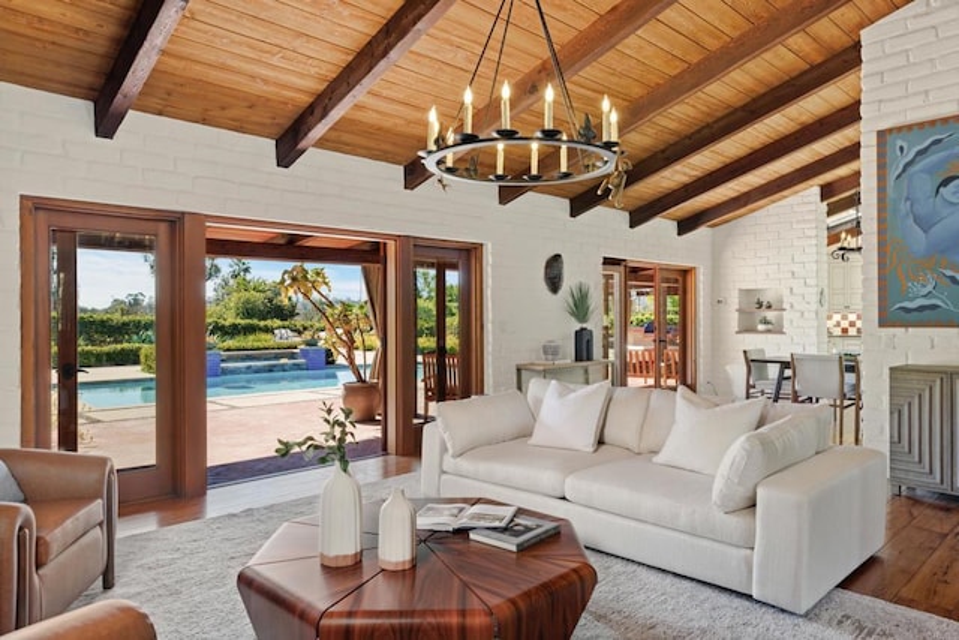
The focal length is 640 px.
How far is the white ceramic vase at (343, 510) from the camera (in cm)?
218.8
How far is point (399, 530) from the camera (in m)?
2.164
